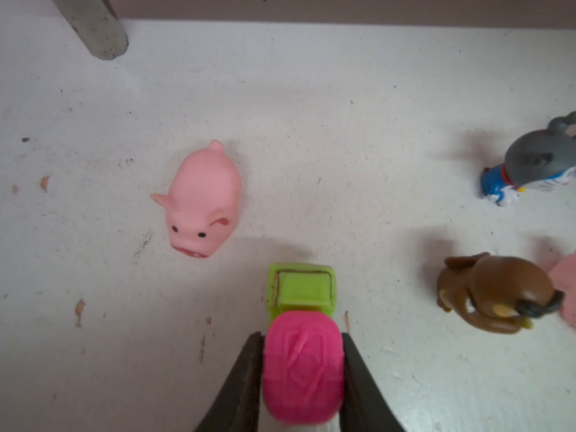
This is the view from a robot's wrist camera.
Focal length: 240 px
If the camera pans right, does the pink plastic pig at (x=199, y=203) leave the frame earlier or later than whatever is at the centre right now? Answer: Earlier
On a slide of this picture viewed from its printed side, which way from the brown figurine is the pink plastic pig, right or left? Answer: Left
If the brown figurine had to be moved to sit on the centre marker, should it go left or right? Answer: Left
